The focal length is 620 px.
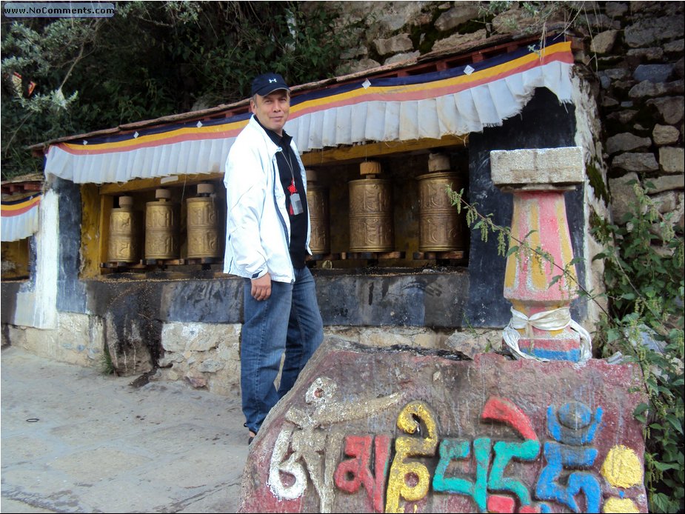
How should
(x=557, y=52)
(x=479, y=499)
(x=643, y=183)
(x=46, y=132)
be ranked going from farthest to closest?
(x=46, y=132) → (x=643, y=183) → (x=557, y=52) → (x=479, y=499)

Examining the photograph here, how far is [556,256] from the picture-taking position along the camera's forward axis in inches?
90.7

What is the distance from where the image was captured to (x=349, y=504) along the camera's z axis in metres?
2.04

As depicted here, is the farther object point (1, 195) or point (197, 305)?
point (1, 195)

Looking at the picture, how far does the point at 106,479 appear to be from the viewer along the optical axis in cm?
270

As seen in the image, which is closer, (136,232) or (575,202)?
(575,202)

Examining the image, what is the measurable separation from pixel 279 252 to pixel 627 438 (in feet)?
4.83

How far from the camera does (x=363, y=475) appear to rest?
2.06 m

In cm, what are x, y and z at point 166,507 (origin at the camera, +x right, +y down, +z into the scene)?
(-66, 94, 233)

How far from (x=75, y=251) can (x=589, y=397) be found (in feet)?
15.4

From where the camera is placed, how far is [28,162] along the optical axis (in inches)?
265

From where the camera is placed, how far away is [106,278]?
5.45m

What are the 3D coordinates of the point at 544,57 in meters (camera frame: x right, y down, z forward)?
(0.98, -0.96, 3.00)

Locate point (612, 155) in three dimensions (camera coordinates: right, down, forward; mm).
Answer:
(1678, -628, 3852)

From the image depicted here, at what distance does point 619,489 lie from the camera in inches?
75.4

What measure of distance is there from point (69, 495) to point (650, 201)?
2706 millimetres

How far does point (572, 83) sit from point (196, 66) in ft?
11.8

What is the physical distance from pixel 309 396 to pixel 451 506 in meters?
0.62

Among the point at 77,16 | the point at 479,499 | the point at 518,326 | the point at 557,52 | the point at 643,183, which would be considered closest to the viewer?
the point at 479,499

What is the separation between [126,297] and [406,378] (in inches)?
131

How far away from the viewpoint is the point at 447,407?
6.98ft

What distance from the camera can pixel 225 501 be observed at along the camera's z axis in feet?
7.70

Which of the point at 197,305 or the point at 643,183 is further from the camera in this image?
the point at 197,305
